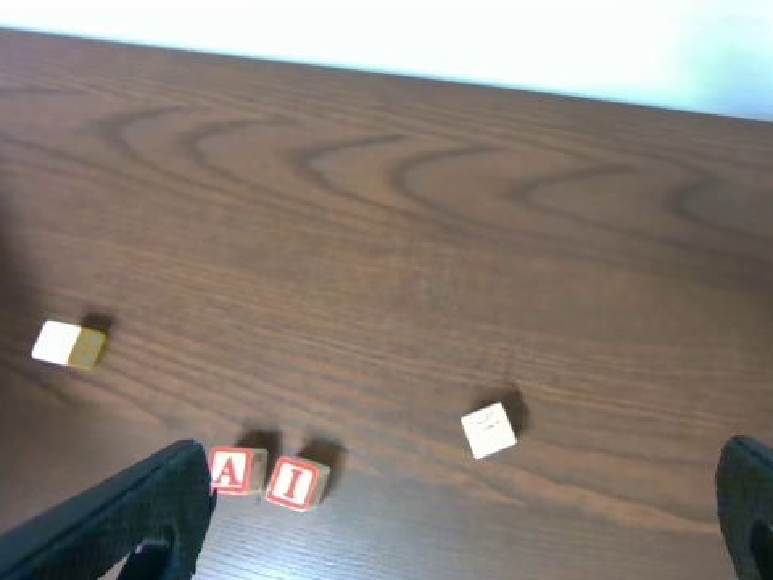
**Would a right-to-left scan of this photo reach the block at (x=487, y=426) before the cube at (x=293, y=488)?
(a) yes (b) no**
a

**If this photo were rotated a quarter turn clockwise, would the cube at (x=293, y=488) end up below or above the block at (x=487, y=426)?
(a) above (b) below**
a

